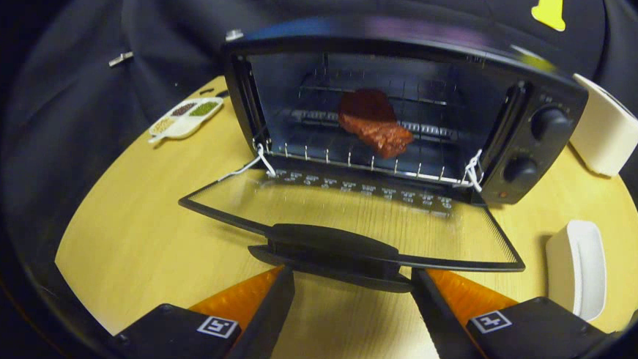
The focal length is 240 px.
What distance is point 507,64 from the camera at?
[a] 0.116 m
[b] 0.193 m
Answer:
a
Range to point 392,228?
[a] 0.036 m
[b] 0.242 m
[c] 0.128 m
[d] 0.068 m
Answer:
b
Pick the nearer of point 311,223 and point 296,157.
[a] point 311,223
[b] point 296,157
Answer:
a
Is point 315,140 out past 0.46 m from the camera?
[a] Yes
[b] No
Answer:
b
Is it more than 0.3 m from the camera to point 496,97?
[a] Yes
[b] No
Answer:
b
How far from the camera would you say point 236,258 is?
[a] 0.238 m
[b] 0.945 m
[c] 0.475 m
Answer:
a
